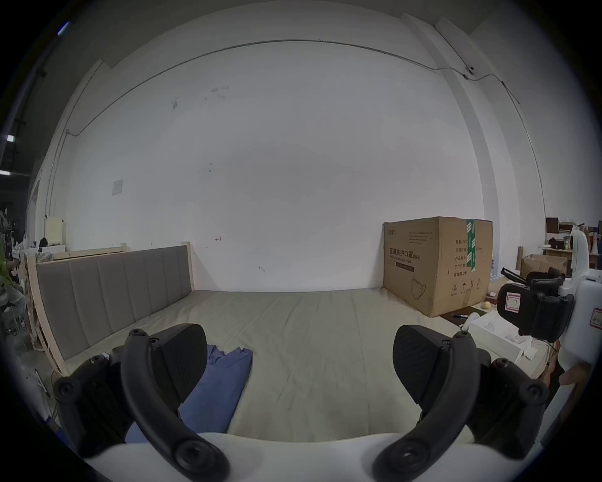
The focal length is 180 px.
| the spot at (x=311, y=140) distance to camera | 1.2 meters |
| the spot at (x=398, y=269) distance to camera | 1.1 meters |
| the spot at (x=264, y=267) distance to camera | 1.3 meters |
